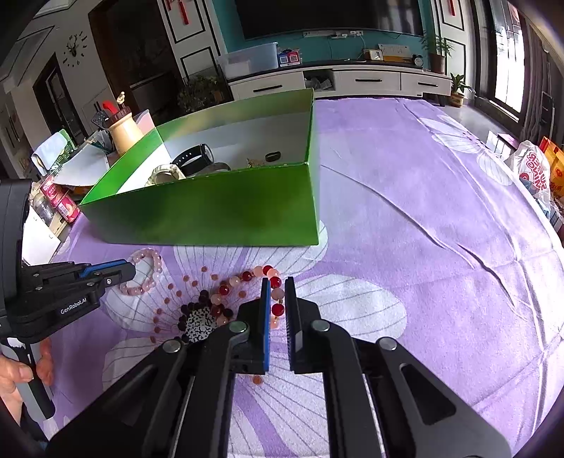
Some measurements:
- Compare the depth of the surface at (160, 81) and the surface at (328, 159); which is closer to the camera?
[A] the surface at (328, 159)
[B] the surface at (160, 81)
- A
- Judge whether the surface at (290, 202) lies more than 300 millimeters away from the camera.
[A] No
[B] Yes
- A
- What's the camera's distance to the surface at (358, 302)?
[A] 130 millimeters
[B] 197 millimeters
- A
- Am I right that the surface at (307, 96) is closer to the camera than the surface at (238, 202), or not?
[A] Yes
[B] No
- B
- i need the depth for the surface at (374, 301)
[A] 128 millimeters
[B] 197 millimeters
[C] 303 millimeters
- A
